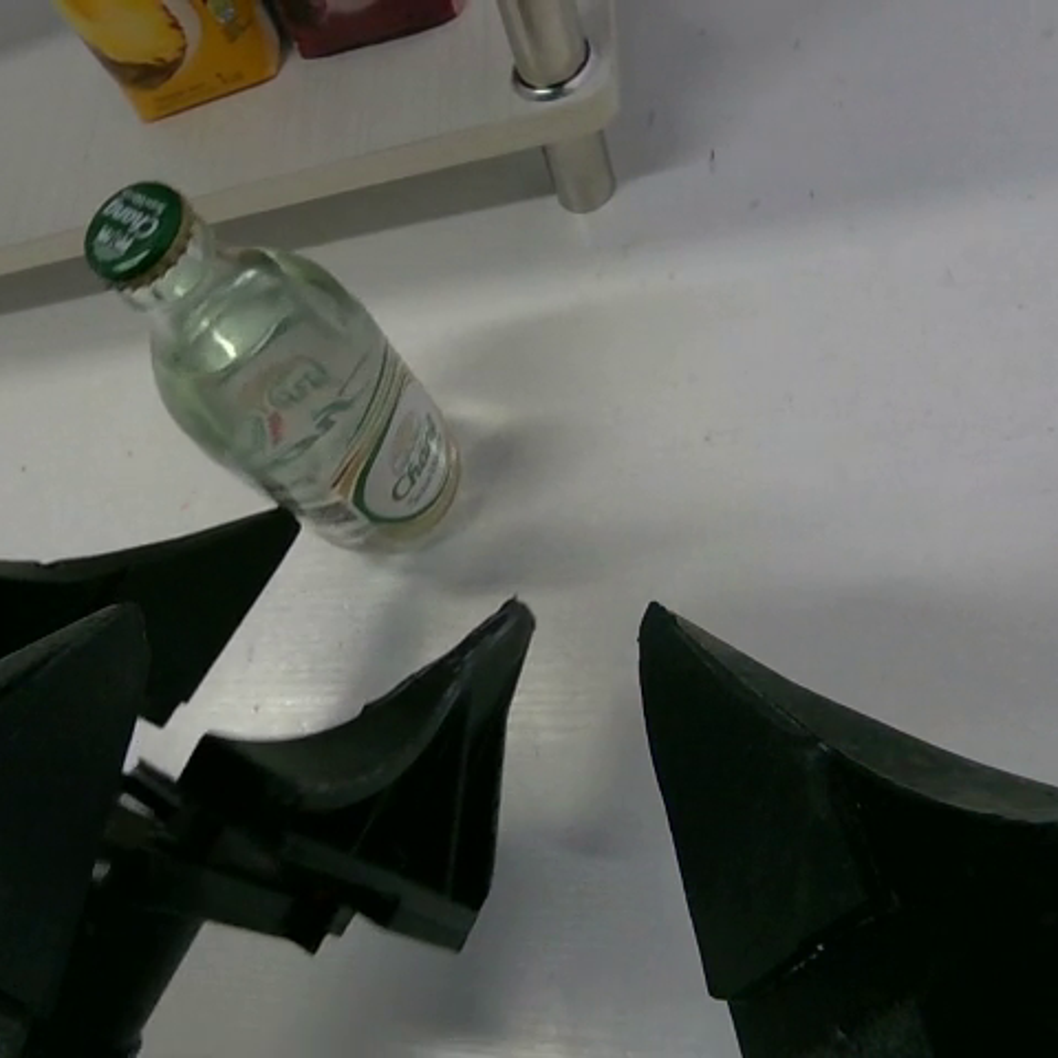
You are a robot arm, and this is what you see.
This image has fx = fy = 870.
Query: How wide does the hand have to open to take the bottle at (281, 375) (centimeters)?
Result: 5.6
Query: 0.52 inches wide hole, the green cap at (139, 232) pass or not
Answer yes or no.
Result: no
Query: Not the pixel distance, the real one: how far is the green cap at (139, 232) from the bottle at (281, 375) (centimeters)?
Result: 4.7
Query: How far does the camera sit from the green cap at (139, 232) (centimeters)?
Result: 19.7
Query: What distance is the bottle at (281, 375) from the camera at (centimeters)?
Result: 22.0
